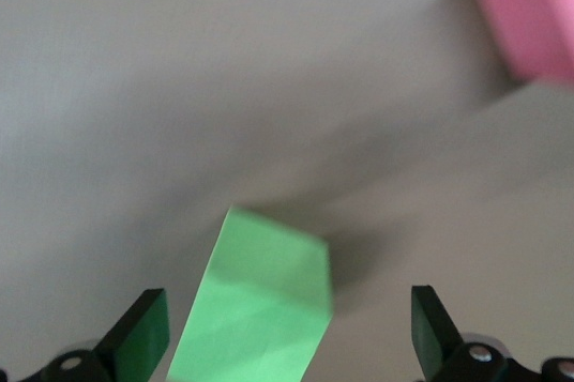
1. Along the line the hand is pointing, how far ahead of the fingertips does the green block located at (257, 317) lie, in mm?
About 11 mm
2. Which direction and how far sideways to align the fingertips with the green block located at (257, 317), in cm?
1.5 cm left
